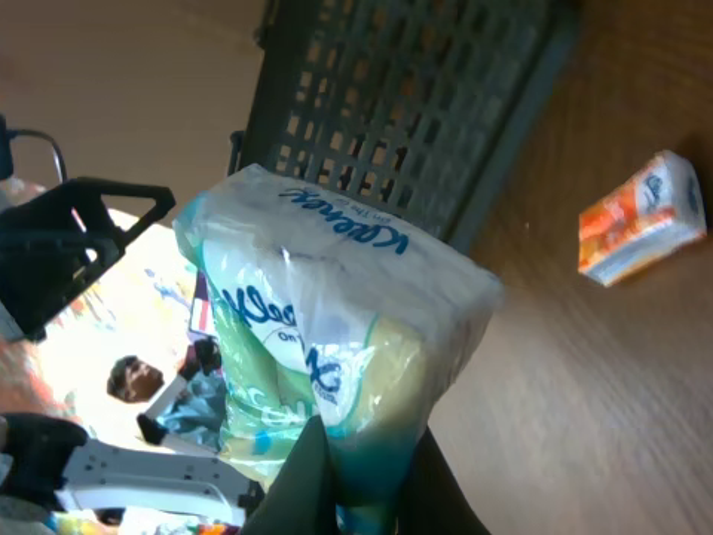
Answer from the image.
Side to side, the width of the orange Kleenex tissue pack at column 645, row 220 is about 51 mm.
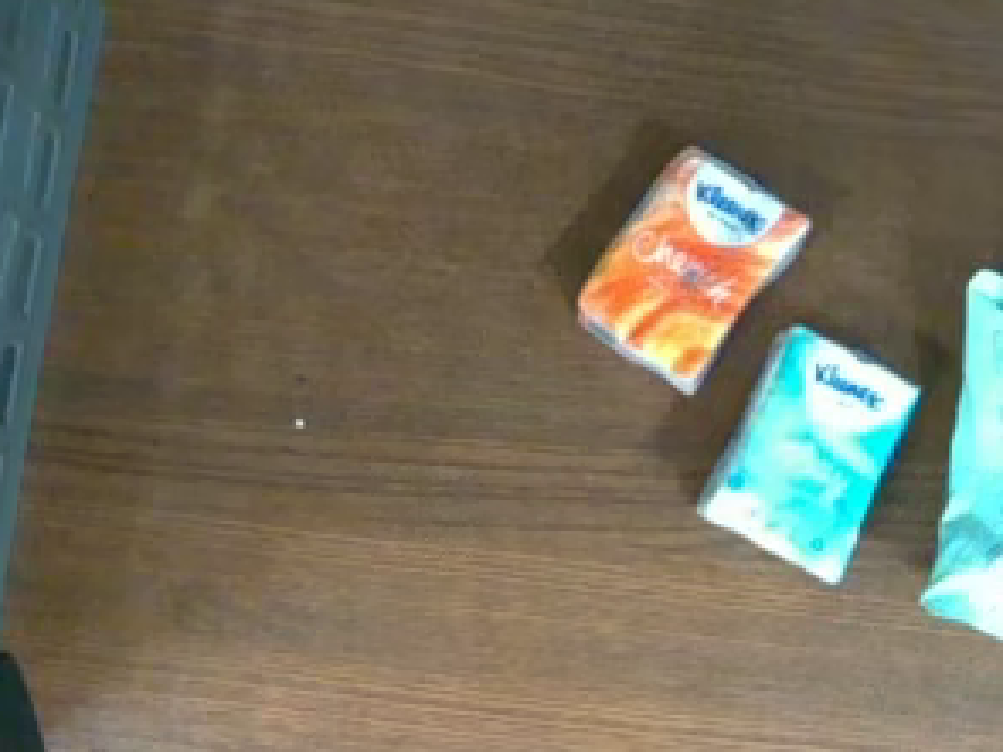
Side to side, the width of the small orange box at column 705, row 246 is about 51 mm.
